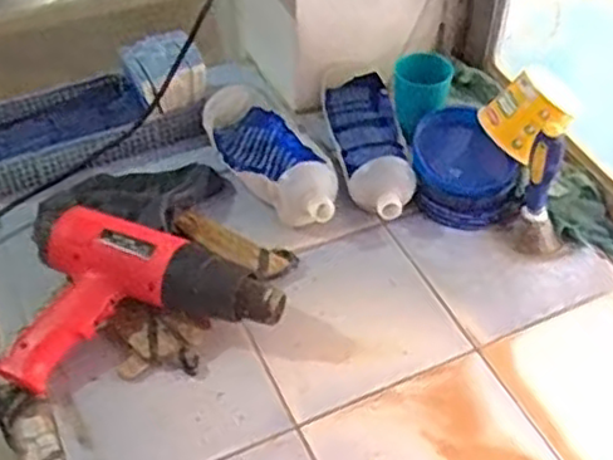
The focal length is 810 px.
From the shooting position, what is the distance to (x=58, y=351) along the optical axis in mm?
793

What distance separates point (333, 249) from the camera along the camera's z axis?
0.91 metres

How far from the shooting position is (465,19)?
1.09m

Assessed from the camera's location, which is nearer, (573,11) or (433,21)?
(573,11)

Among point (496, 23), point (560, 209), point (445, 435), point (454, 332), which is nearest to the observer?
point (445, 435)

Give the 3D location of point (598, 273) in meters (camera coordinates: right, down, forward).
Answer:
(0.319, 0.047, 0.876)

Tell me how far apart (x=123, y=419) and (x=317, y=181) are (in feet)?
1.07

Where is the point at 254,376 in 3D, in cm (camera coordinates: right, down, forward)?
(-5.1, 14.3, 79.9)

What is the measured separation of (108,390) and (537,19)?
65.9 centimetres

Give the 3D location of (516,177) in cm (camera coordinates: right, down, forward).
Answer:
(24.0, -6.0, 91.9)

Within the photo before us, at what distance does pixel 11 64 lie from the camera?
128.0 cm

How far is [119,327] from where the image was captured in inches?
31.58

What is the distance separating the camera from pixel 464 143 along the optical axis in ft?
3.10

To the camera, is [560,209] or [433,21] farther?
[433,21]

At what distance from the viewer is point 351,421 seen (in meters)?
0.77

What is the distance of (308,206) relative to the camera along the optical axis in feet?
2.87

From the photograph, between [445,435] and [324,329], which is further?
[324,329]

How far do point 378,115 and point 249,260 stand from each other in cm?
27.2

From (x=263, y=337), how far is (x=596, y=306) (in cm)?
34.9

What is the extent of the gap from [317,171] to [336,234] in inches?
3.16

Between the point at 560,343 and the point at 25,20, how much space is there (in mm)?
857

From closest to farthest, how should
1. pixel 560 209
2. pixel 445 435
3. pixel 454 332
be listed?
pixel 445 435 < pixel 454 332 < pixel 560 209

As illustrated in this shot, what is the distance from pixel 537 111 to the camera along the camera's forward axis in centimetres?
89.4
